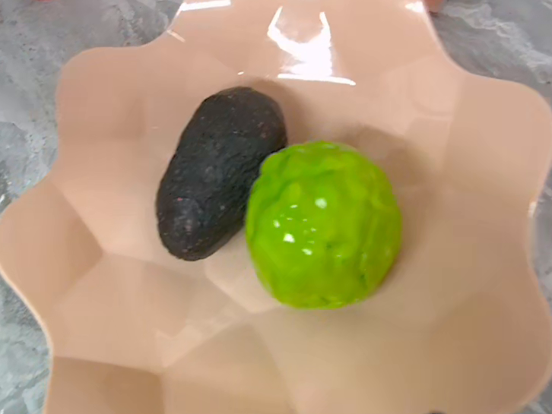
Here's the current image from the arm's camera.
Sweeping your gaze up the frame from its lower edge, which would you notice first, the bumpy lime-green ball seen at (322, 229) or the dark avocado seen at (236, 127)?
the bumpy lime-green ball

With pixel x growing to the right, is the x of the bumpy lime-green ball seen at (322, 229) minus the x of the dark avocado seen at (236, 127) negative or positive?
positive

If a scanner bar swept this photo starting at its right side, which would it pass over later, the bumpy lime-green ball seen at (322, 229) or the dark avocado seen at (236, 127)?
the dark avocado

